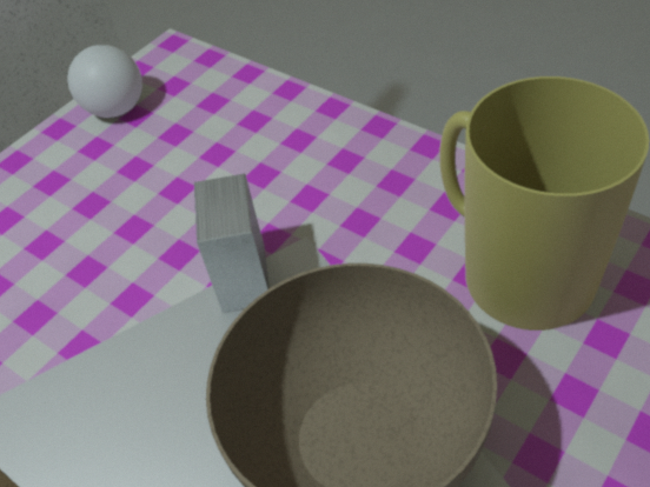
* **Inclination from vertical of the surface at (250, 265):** 0 deg
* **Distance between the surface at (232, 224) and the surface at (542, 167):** 19.3 cm
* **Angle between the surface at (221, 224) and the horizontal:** 0 deg
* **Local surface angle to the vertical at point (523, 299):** 3 deg
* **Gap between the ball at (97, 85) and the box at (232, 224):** 16.6 cm
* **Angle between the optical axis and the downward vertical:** 41 deg
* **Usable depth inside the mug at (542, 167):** 12.1 cm
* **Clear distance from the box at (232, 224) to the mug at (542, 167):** 12.0 cm
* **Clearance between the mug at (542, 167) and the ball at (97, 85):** 26.9 cm
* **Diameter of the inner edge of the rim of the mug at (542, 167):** 8.9 cm
